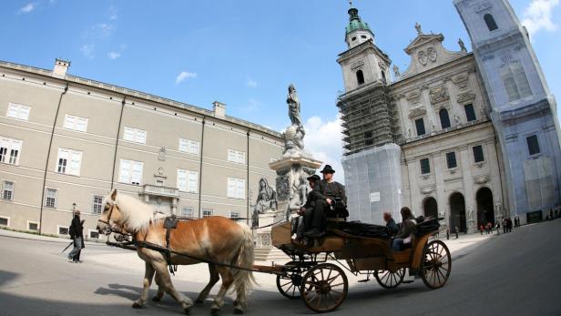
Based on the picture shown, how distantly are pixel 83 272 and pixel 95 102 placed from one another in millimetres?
31841

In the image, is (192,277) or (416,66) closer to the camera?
(192,277)

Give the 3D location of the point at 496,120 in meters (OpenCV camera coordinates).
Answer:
(21.38, -3.69, 34.25)

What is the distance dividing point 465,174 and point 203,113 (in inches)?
1208

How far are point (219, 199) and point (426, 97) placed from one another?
27914 mm

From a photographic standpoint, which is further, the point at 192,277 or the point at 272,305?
the point at 192,277

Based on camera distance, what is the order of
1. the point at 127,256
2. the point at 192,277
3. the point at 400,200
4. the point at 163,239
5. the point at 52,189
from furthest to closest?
the point at 400,200, the point at 52,189, the point at 127,256, the point at 192,277, the point at 163,239

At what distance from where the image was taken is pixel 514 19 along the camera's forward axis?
35062mm

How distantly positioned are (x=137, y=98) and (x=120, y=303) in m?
36.7

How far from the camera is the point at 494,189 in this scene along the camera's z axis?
35031 millimetres

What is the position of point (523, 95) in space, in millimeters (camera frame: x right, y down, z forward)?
(23573, -6103, 33656)

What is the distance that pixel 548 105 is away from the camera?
1255 inches

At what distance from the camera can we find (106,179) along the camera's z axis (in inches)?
1362

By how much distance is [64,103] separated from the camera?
34.5 m

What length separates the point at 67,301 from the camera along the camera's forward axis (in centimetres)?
516

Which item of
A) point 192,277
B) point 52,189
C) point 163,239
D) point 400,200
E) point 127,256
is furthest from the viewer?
point 400,200

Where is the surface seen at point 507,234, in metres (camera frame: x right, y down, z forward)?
(14.54, 4.89, 22.17)

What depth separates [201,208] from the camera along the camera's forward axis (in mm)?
39406

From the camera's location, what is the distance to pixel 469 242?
66.6 feet

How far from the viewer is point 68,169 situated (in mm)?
33125

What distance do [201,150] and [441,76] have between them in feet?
98.8

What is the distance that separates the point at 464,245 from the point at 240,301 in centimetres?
1744

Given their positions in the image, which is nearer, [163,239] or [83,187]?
[163,239]
